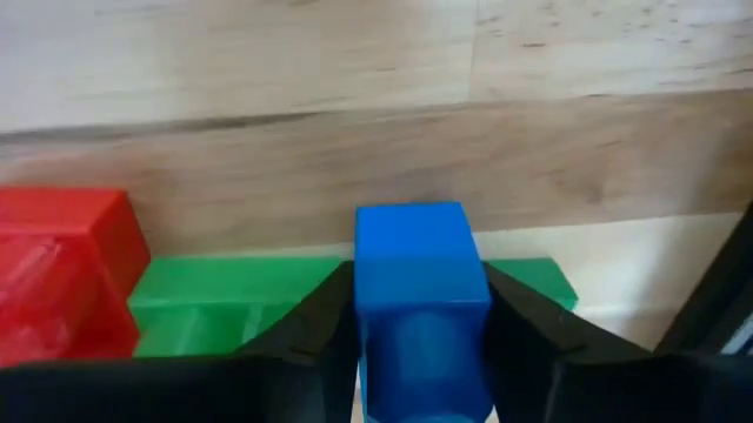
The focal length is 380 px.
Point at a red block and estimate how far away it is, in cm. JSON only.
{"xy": [64, 276], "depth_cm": 8.9}
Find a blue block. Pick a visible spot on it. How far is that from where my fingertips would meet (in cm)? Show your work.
Where the fingertips would meet: pixel (420, 277), depth ~ 10.9 cm
Blue block: pixel (420, 294), depth ~ 8.2 cm
Forward = object depth - fingertip depth = 8.2 - 10.9 = -2.7 cm
Right of the fingertips ~ -0.3 cm
Down from the fingertips ~ -0.1 cm
Total distance = sqrt(forward**2 + right**2 + down**2) = sqrt((-2.7)**2 + (-0.3)**2 + (-0.1)**2) = 2.7 cm
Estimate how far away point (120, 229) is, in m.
0.103
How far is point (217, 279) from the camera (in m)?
0.114
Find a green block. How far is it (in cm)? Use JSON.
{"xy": [237, 308], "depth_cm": 10.7}
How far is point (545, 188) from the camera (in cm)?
11.8
